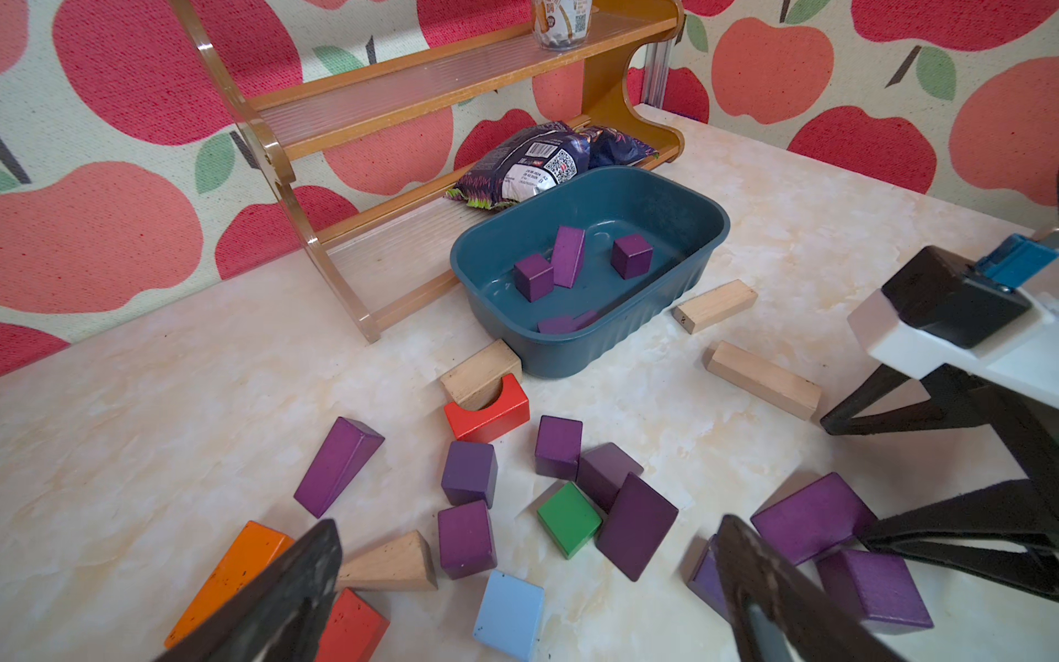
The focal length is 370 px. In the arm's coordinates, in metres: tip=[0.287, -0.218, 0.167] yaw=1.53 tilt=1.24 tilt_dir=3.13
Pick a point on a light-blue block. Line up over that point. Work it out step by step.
Light-blue block: pixel (509, 608)
Where the gripper would land: (538, 619)
Error right in the image ~ -0.014 m
Error up in the image ~ 0.004 m
Image right, in the arm's axes = (cos(yaw), sin(yaw)) = (cos(1.53), sin(1.53)) = (0.041, 0.999)
Image up, in the arm's axes = (-sin(yaw), cos(yaw)) = (-0.999, 0.041)
Move = error right * image right + error up * image up = -0.014 * (0.041, 0.999) + 0.004 * (-0.999, 0.041) = (-0.005, -0.014) m
New position = tip + move = (0.287, -0.218) + (-0.005, -0.014) = (0.282, -0.232) m
Distance to move = sqrt((-0.005)**2 + (-0.014)**2) = 0.015 m
Lined up to begin with (within 0.02 m)? 0.015 < 0.02, so yes
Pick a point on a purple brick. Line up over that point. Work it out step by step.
Purple brick: pixel (468, 538)
Where the gripper would land: (538, 619)
Error right in the image ~ -0.039 m
Error up in the image ~ 0.035 m
Image right, in the arm's axes = (cos(yaw), sin(yaw)) = (cos(1.53), sin(1.53)) = (0.041, 0.999)
Image up, in the arm's axes = (-sin(yaw), cos(yaw)) = (-0.999, 0.041)
Move = error right * image right + error up * image up = -0.039 * (0.041, 0.999) + 0.035 * (-0.999, 0.041) = (-0.037, -0.038) m
New position = tip + move = (0.287, -0.218) + (-0.037, -0.038) = (0.250, -0.256) m
Distance to move = sqrt((-0.037)**2 + (-0.038)**2) = 0.053 m
Lined up to begin with (within 0.02 m)? 0.053 >= 0.02, so no
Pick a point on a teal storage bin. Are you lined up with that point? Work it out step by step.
Teal storage bin: pixel (579, 350)
Where the gripper would land: (538, 619)
Error right in the image ~ 0.035 m
Error up in the image ~ 0.149 m
Image right, in the arm's axes = (cos(yaw), sin(yaw)) = (cos(1.53), sin(1.53)) = (0.041, 0.999)
Image up, in the arm's axes = (-sin(yaw), cos(yaw)) = (-0.999, 0.041)
Move = error right * image right + error up * image up = 0.035 * (0.041, 0.999) + 0.149 * (-0.999, 0.041) = (-0.147, 0.041) m
New position = tip + move = (0.287, -0.218) + (-0.147, 0.041) = (0.140, -0.177) m
Distance to move = sqrt((-0.147)**2 + 0.041**2) = 0.153 m
Lined up (within 0.02 m)? 0.153 >= 0.02, so no
